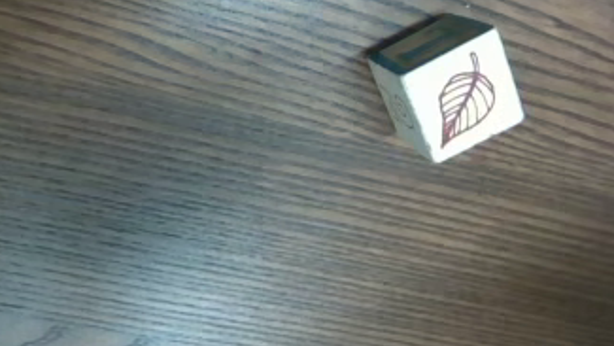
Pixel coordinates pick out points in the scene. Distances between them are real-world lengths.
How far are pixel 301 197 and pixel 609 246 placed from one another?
126 mm

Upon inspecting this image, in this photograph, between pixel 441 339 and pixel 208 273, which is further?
pixel 441 339

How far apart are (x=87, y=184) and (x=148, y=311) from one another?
55mm

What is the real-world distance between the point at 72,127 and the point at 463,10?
132 mm

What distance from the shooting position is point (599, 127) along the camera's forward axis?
0.778 feet

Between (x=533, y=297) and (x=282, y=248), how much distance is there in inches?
4.15

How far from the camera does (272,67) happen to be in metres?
0.199

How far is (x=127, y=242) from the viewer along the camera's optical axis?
20.9 centimetres

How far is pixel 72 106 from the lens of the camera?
7.37 inches

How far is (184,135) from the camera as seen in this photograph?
200 millimetres

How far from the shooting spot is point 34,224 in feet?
0.649

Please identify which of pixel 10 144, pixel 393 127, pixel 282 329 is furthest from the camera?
pixel 282 329

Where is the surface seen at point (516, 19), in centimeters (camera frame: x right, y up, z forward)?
(6.7, 5.0, 21.4)

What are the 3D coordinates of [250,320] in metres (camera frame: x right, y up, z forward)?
(-0.022, -0.056, 0.232)

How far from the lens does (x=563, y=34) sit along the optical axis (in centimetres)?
22.0

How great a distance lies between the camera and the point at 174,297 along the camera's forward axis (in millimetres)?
221

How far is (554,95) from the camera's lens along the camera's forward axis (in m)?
0.228

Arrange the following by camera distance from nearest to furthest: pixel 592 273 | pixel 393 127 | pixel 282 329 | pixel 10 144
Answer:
pixel 10 144, pixel 393 127, pixel 282 329, pixel 592 273

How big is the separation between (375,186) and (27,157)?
0.393 ft

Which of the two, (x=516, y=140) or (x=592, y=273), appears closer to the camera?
(x=516, y=140)

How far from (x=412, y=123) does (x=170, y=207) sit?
0.084 metres

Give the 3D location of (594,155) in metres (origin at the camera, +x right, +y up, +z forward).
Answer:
(0.102, 0.006, 0.241)

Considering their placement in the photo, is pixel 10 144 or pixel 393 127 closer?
pixel 10 144
